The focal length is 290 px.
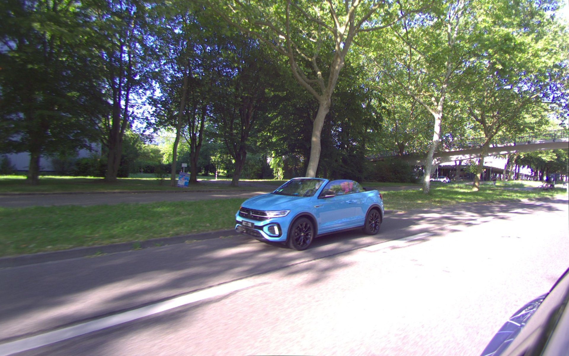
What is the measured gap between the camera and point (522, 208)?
14.8m

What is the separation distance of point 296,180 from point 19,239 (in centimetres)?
583

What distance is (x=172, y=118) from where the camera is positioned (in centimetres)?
2155

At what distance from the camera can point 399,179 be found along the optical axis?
1501 inches

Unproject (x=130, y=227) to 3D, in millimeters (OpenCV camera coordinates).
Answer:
(-3413, 1164, 6686)

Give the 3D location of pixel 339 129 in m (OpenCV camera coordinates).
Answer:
(5.41, -4.02, 27.19)

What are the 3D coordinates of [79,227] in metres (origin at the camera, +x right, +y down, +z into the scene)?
(-4.41, 1.13, 6.44)

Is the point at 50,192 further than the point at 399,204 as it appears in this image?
No

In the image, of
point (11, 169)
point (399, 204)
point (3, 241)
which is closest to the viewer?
point (3, 241)

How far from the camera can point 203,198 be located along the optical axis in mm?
11298

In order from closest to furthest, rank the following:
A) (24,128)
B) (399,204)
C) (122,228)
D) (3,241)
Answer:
(3,241)
(122,228)
(24,128)
(399,204)

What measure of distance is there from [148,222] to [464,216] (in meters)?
11.1

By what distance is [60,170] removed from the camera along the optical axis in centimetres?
2558

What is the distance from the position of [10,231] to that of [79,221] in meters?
1.23

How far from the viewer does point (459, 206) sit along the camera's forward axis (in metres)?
15.3

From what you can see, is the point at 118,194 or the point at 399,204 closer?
the point at 118,194

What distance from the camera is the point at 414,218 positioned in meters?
10.7

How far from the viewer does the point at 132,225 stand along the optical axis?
6.94 meters

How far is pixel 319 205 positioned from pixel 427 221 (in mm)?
5465

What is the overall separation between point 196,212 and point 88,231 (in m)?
3.14

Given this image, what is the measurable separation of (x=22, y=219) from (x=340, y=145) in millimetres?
25446

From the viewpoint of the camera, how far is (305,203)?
20.2 feet
